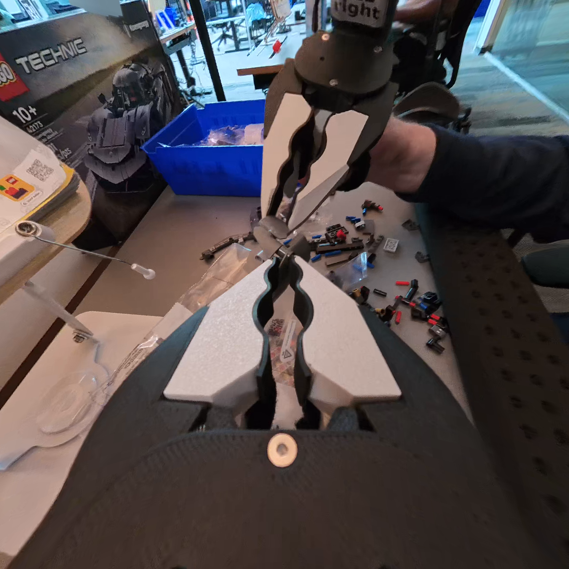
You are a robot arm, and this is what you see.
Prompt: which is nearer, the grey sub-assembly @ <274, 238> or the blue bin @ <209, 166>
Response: grey sub-assembly

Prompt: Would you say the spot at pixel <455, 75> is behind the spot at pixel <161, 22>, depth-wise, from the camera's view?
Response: No.

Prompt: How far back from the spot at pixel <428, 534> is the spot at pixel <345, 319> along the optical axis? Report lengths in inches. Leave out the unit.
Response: 1.9

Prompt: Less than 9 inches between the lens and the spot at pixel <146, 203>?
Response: No.

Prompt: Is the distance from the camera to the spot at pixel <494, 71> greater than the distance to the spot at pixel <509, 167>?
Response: Yes.

